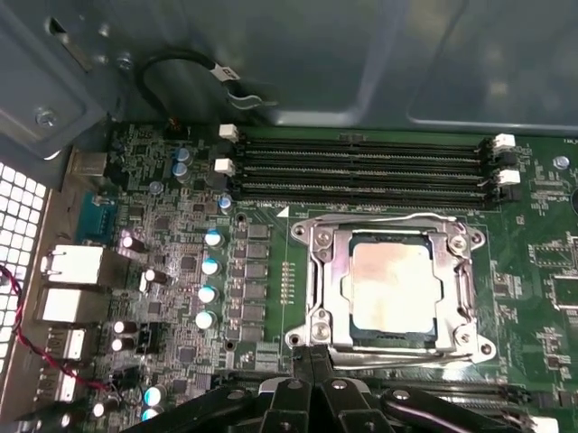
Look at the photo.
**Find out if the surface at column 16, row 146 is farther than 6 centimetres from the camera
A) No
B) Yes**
B) Yes

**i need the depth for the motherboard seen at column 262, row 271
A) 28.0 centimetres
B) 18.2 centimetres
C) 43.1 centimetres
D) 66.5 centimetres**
B) 18.2 centimetres

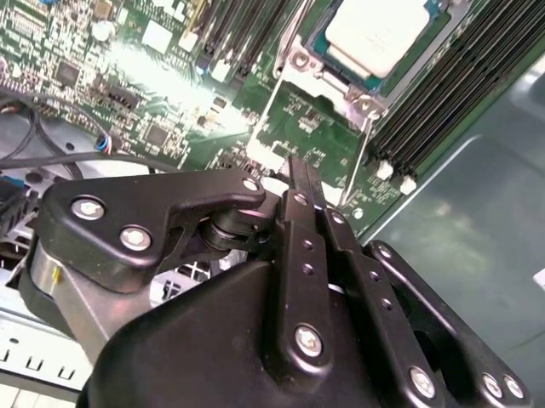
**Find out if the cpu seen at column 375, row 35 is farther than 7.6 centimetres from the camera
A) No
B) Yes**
B) Yes

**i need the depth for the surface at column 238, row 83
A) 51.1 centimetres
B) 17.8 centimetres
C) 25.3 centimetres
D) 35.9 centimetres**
B) 17.8 centimetres

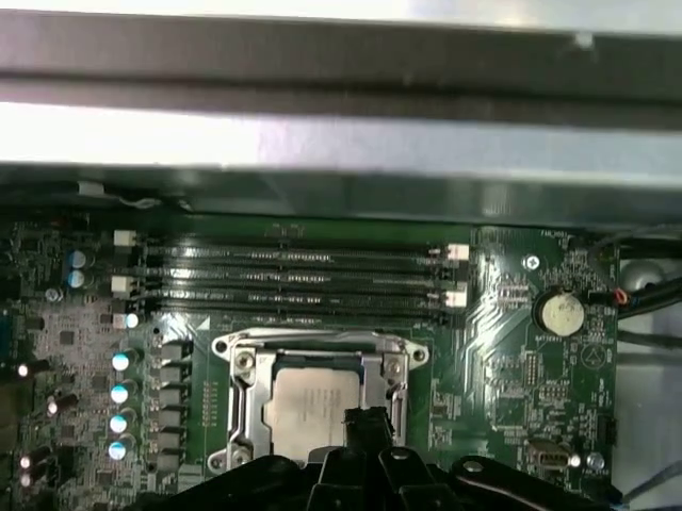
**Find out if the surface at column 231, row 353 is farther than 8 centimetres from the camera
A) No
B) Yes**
B) Yes

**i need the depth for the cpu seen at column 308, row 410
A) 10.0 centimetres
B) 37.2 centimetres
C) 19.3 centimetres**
C) 19.3 centimetres

